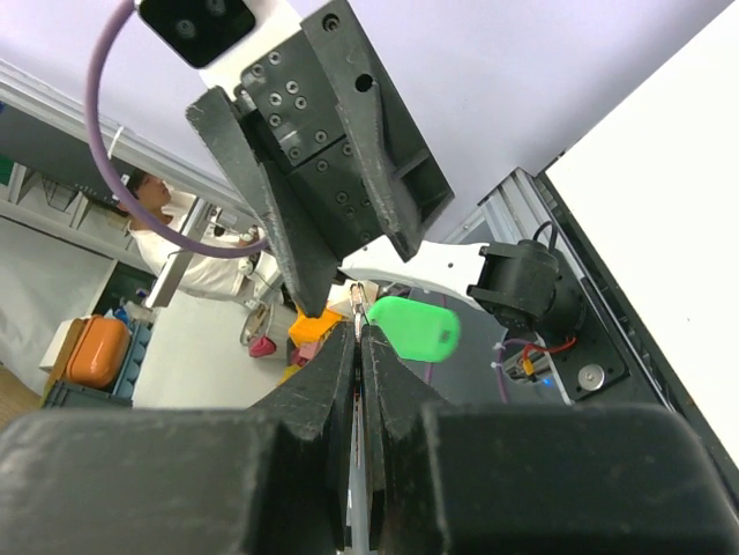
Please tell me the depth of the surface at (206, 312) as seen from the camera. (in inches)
Its depth is about 110.5 in.
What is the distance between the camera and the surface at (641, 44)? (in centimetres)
Maybe 60.9 cm.
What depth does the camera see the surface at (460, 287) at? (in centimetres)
I'd say 49.3 cm.
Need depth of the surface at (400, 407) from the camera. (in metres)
It's about 0.080 m away.
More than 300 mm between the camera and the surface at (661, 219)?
Yep
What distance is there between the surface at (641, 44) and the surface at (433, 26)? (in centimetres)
Looks like 29.0 cm.
